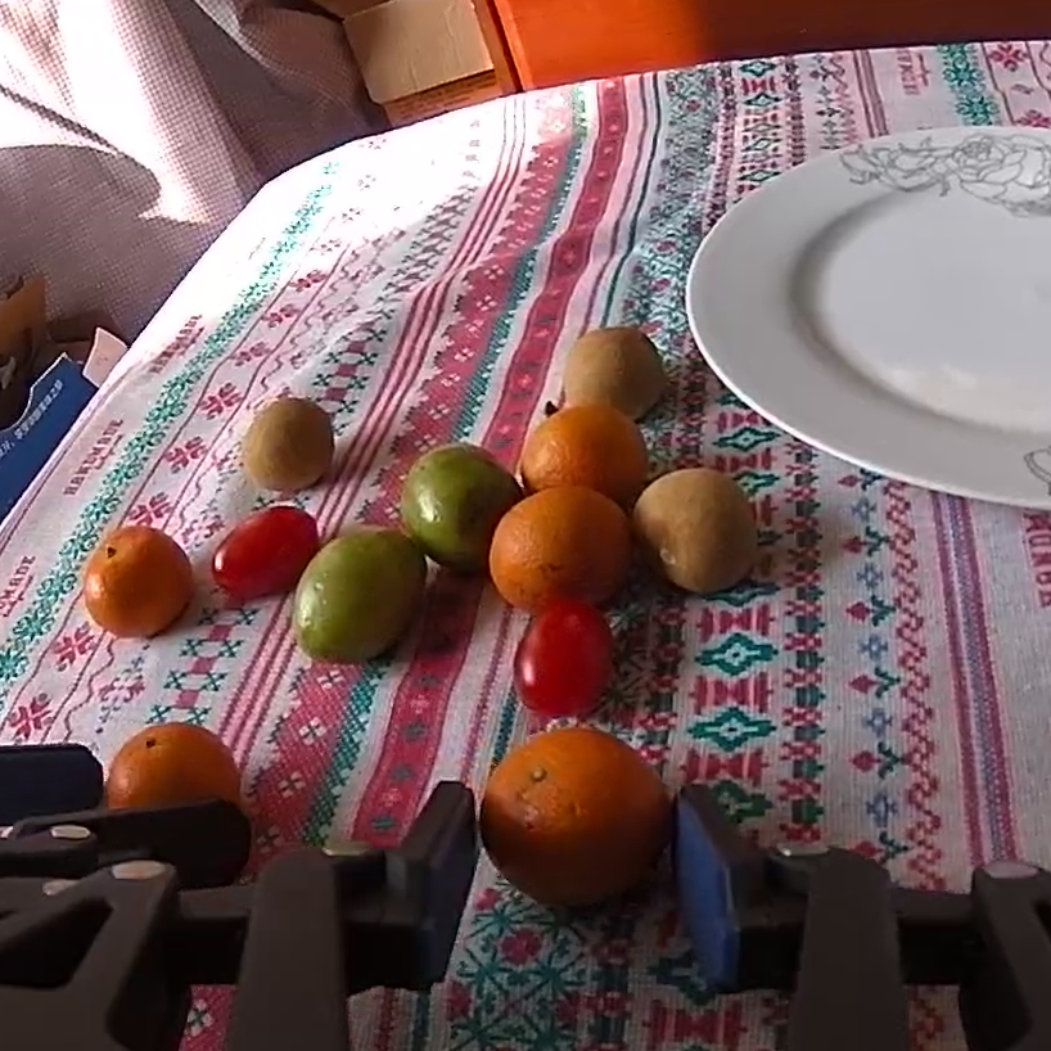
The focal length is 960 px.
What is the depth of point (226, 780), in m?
0.194
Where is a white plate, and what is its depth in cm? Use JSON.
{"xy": [1024, 317], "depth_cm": 24.4}
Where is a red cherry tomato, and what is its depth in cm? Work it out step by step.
Location: (567, 648)
Opposite edges: (515, 657), (610, 657)
Size in the image = 610 - 515 = 95 px
True size ~ 1.9 cm
Depth = focal length * true size / size in the image = 960 * 1.9 / 95 = 19.2 cm
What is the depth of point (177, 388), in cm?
35.0
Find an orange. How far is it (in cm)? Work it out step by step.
Location: (574, 816)
Opposite edges: (509, 753), (639, 883)
Size in the image = sqrt((639 - 509)**2 + (883 - 753)**2) = 184 px
True size ~ 2.9 cm
Depth = focal length * true size / size in the image = 960 * 2.9 / 184 = 15.1 cm
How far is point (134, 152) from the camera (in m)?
0.563
